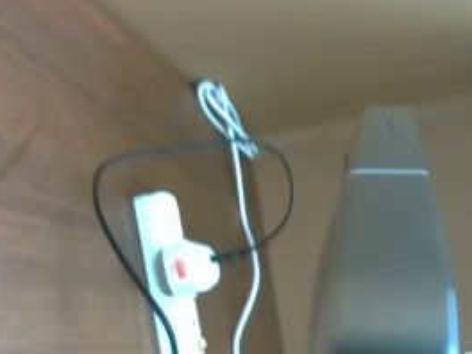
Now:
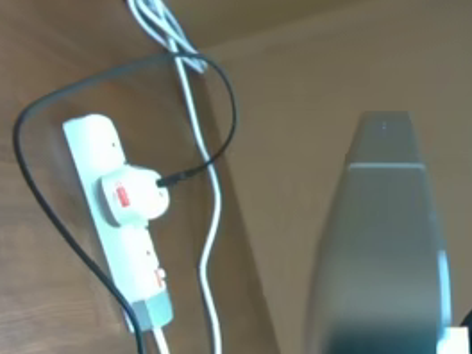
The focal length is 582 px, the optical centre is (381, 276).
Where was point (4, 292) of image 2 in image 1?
[69, 348]
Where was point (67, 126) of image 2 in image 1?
[137, 200]
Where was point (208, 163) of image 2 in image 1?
[252, 248]
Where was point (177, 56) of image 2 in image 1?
[233, 141]
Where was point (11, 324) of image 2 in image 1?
out of view
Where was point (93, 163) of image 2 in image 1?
[156, 237]
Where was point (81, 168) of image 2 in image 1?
[144, 240]
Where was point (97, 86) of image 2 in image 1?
[165, 165]
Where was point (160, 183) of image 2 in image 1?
[213, 258]
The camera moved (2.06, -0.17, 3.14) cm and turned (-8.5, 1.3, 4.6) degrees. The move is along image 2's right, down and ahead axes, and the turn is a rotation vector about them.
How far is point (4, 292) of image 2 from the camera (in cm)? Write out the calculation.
Same point in image 1: (69, 348)
Lens distortion: small
With the camera's turn undone = (69, 348) rotated by (8.5, -1.3, -4.6) degrees = (59, 287)
Parallax in x = 59 - 4 = 55 px
Pixels from centre = 59 - 381 = -322 px
Depth = (focal length * move right - pixels from centre * move ahead) / parallax = (582 * 2.06 - (-322) * 3.14) / 55 = (1198.92 - (-1011.08)) / 55 = 2210 / 55 = 40.2 cm
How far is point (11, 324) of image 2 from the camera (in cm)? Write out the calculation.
Same point in image 1: out of view, so can't triangulate
Depth ~ 39.1 cm
